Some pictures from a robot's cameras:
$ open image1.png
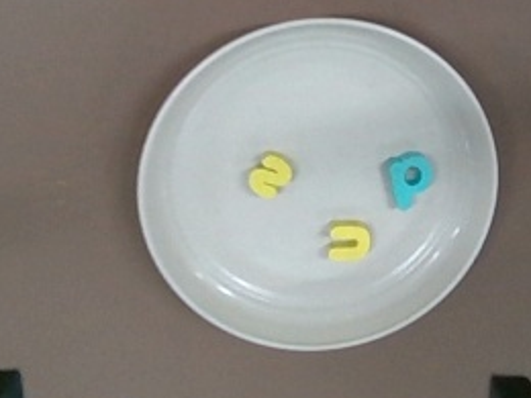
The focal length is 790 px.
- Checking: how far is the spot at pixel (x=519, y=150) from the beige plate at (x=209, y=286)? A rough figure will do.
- about 20 centimeters
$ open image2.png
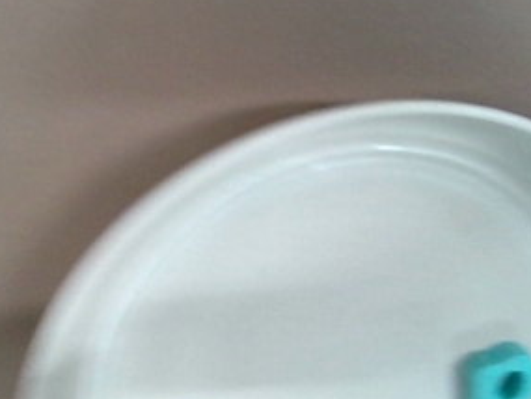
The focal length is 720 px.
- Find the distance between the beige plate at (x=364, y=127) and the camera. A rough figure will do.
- about 19 centimeters
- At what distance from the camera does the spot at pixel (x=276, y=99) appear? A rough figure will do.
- about 20 centimeters
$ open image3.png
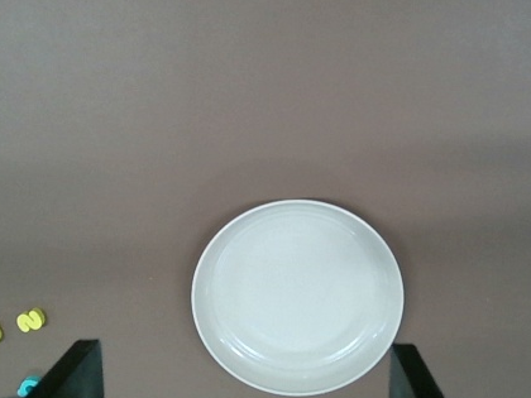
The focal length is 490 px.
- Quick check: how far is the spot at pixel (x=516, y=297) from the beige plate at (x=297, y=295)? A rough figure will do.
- about 21 centimeters
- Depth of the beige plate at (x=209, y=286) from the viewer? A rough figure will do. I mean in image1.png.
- about 47 centimeters
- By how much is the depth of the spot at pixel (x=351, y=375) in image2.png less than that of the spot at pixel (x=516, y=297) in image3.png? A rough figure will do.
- 24 centimeters
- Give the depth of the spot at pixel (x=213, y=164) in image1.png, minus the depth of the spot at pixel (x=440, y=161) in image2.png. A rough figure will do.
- 24 centimeters
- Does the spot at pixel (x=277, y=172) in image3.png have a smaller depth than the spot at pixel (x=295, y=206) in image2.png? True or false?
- false
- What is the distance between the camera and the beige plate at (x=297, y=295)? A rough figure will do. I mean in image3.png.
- about 48 centimeters
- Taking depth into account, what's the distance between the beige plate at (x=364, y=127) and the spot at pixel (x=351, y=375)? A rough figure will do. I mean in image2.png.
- about 8 centimeters
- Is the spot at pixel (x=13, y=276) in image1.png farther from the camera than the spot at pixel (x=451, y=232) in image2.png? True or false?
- true
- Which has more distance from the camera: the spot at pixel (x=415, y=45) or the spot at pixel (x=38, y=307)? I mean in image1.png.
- the spot at pixel (x=38, y=307)
